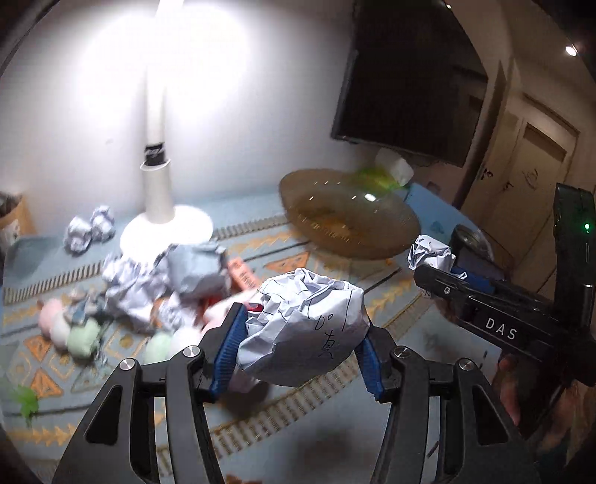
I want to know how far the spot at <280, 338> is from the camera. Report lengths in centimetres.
About 8.3 cm
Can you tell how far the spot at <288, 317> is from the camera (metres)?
About 0.082 m
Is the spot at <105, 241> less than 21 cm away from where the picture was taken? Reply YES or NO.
NO
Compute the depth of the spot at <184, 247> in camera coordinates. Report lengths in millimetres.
About 214 mm
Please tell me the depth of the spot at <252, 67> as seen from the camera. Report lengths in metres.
About 0.302 m
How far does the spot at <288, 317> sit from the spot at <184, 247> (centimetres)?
About 17.3 cm
